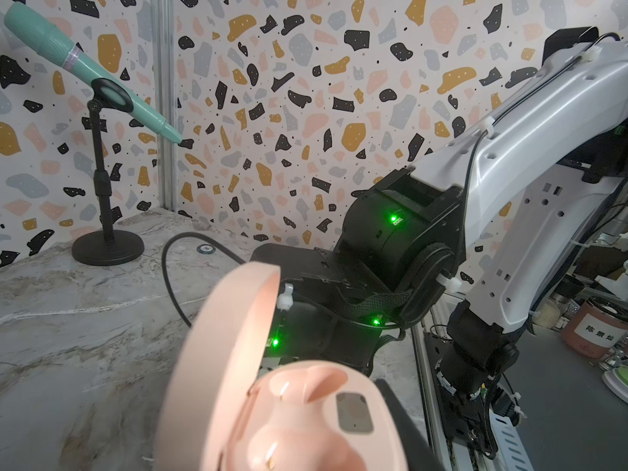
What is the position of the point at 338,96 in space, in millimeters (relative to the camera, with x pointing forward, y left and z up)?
(637, -56, 304)

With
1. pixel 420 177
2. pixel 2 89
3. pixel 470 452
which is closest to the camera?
pixel 420 177

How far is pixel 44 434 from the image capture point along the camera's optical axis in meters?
0.257

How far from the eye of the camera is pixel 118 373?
32.8 cm

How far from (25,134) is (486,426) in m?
0.846

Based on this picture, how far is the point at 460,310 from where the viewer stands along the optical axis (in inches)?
15.30

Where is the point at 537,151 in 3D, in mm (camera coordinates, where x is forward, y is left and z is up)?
(199, -167, 58)

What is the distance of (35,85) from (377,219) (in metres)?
0.608

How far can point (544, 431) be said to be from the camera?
15.61 inches

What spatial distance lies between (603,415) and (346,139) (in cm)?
70.9

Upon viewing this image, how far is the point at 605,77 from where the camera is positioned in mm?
195

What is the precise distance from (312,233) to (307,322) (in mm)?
601

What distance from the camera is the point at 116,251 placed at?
1.678ft

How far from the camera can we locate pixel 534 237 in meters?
0.303

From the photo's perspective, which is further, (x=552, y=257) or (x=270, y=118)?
(x=270, y=118)

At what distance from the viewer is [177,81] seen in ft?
2.259

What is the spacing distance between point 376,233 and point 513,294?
25.7cm

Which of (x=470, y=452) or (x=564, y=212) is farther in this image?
(x=470, y=452)

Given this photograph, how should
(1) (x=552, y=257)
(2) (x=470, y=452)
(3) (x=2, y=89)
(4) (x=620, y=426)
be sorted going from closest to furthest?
(1) (x=552, y=257)
(2) (x=470, y=452)
(3) (x=2, y=89)
(4) (x=620, y=426)

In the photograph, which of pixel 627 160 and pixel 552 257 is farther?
pixel 552 257

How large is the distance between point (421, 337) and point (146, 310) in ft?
1.641

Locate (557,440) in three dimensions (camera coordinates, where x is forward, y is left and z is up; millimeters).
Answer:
(386, -372, -293)

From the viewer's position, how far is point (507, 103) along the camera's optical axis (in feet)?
0.719
